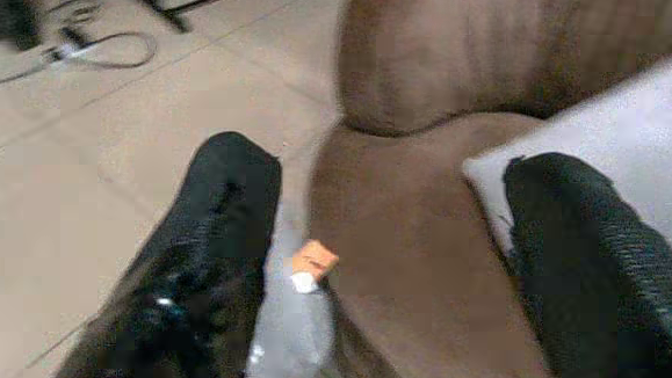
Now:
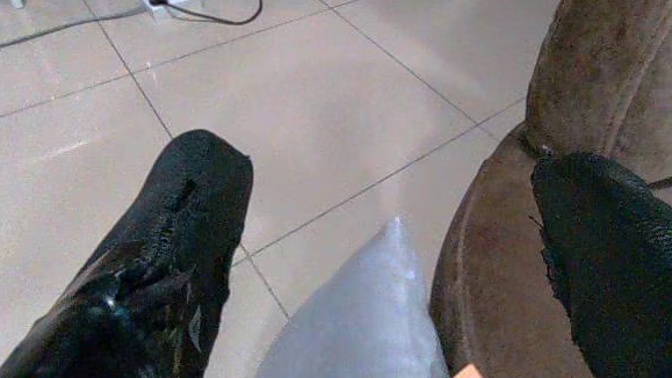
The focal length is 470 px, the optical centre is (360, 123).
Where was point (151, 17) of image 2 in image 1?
[52, 73]
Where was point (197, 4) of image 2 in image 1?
[94, 54]
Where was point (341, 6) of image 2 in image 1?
[223, 37]
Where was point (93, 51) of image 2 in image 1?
[3, 111]
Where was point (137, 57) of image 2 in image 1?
[46, 110]
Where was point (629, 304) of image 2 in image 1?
on the gripper
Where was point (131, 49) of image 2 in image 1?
[40, 104]
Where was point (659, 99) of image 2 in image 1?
[397, 83]
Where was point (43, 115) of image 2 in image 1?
out of view
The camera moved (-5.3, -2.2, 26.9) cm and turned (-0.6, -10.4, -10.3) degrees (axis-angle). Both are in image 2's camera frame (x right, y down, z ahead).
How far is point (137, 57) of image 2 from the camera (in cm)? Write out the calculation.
Match in image 1: (46, 110)
Lens distortion: small
Without the rotation = (46, 110) rotated by (0.6, 10.4, 10.3) degrees = (163, 63)
Parallax in x = 163 - 137 = 26 px
Pixels from centre = 163 - 360 = -197 px
Depth = (focal length * move right - pixels from centre * move ahead) / parallax = (470 * (-5.3) - (-197) * 26.9) / 26 = (-2491 - (-5299.3)) / 26 = 2808.3 / 26 = 108.0 cm
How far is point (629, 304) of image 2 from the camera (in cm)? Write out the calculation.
Match in image 1: it moves with the camera, so can't triangulate
Depth ~ 6.9 cm
